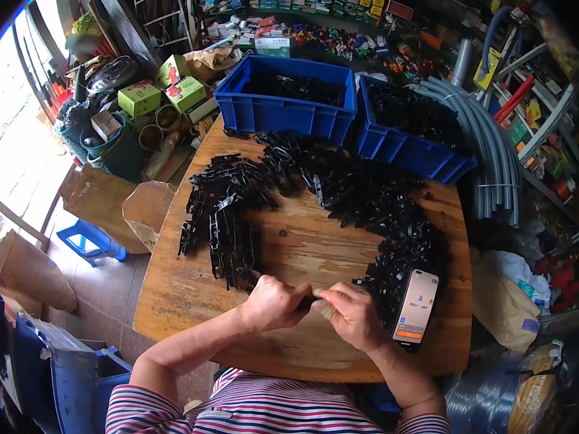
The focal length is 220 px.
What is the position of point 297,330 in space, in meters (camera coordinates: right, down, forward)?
(0.014, 0.198, 0.353)

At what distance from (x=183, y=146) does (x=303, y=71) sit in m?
0.966

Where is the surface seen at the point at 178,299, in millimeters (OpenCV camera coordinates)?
(-207, 153, 357)

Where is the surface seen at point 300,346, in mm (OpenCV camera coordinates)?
(19, 224, 340)

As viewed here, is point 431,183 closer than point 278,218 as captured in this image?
No

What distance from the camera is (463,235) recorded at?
0.463m

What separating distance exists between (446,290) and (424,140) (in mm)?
349

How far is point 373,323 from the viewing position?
0.844ft

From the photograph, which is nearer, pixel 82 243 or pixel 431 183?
pixel 431 183

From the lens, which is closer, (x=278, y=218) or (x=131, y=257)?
(x=278, y=218)

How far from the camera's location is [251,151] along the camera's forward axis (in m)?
0.527

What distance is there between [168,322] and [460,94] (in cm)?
119.8

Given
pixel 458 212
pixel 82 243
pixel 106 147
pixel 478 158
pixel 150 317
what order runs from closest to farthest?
pixel 150 317
pixel 458 212
pixel 478 158
pixel 106 147
pixel 82 243

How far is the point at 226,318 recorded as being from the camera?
0.292m

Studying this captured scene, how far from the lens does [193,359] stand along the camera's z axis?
0.262 m

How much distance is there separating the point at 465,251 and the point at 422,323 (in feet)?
0.847

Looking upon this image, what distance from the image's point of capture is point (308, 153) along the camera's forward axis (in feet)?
1.655

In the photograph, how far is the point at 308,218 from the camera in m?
0.453

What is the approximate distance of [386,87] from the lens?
0.488 m

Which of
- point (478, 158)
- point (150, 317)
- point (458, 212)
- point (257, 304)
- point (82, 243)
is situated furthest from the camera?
point (82, 243)

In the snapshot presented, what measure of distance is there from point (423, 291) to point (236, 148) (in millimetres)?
536

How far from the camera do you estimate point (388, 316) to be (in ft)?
1.173

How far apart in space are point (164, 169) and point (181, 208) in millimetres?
905
